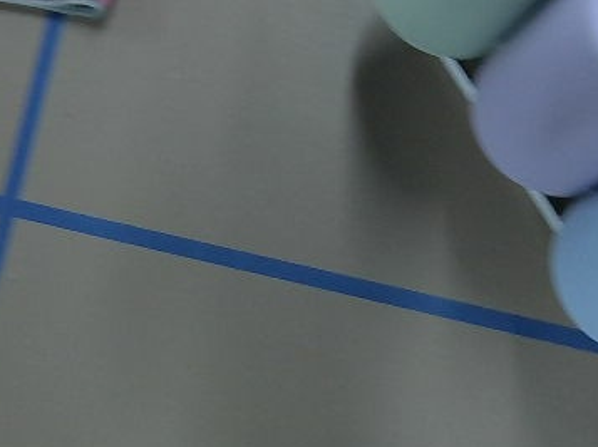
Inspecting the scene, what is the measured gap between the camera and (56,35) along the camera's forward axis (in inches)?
17.12

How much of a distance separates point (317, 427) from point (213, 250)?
0.11m

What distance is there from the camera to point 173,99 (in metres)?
0.43

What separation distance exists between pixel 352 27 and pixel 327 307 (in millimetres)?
152

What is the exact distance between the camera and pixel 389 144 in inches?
16.27

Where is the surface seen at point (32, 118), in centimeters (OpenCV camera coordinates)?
(-14.7, -5.8, 43.2)

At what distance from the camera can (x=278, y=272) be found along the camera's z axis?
1.353ft

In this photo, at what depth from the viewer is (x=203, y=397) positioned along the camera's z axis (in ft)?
1.34

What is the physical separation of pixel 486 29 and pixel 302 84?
0.13m

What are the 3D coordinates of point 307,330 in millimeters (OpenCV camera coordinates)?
(4, 57, 408)

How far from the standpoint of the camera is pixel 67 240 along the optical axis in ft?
1.39

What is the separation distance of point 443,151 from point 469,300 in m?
0.08

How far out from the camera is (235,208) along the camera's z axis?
1.370 feet

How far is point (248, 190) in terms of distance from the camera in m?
0.42

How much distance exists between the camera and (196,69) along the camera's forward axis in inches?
16.80

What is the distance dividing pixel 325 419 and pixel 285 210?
0.11 meters

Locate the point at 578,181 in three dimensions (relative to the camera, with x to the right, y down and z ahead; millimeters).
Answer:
(115, -17, 316)

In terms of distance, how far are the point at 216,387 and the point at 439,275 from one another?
0.13 metres
